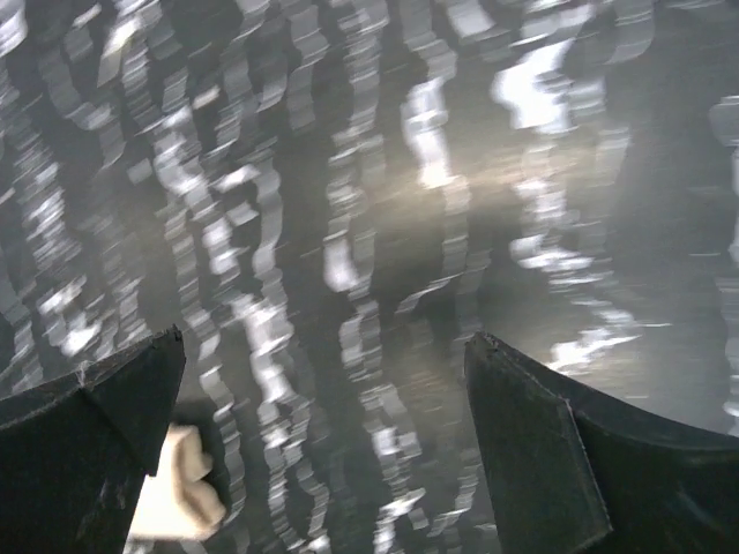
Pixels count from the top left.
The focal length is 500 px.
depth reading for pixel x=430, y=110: 0.254 metres
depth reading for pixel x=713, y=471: 0.051 metres
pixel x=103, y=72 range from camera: 0.286 metres
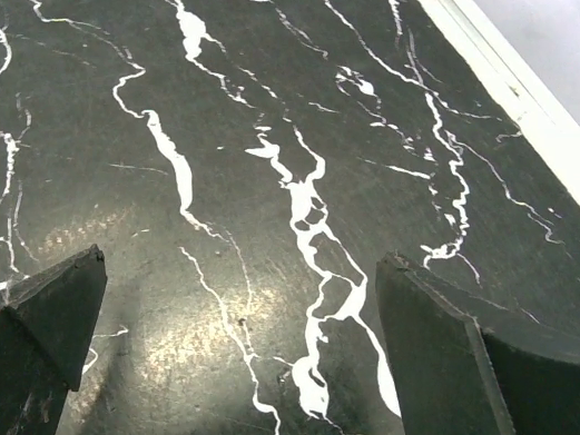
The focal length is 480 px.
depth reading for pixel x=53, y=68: 0.202 metres
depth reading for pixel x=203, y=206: 0.190 metres
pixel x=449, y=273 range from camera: 0.195 metres
